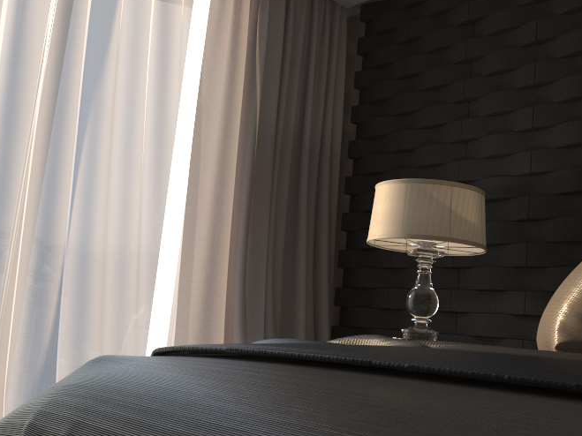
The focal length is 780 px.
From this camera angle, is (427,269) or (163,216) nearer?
(427,269)

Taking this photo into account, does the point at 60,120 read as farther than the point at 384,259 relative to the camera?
No

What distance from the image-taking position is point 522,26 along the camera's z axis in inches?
134

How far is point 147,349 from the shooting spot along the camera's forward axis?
136 inches

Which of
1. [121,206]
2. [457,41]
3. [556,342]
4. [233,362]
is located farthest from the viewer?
[457,41]

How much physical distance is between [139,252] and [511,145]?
1690 mm

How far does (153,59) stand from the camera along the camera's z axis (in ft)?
11.5

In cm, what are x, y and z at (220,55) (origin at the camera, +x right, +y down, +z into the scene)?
(-33, -78, 369)

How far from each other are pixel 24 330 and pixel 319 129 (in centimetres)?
186

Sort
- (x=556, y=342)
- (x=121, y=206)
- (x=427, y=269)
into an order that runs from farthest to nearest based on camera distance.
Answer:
(x=121, y=206), (x=427, y=269), (x=556, y=342)

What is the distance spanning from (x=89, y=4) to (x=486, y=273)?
200cm

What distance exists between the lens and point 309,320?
13.0ft

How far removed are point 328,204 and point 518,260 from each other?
123 cm

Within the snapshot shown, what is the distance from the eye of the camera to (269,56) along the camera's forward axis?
156 inches

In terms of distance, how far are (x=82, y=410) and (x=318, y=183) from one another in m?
3.02

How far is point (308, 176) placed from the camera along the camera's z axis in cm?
403

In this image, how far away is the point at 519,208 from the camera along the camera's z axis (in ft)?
10.7

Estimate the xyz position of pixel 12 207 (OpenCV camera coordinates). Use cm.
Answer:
(-102, -4, 293)

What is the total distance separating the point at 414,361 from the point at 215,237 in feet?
8.63

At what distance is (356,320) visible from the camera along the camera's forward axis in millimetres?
3927

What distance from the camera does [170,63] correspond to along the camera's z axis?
3517 mm

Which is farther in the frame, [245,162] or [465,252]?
[245,162]

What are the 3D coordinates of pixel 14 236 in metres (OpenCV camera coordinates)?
(-1.01, 0.07, 2.93)
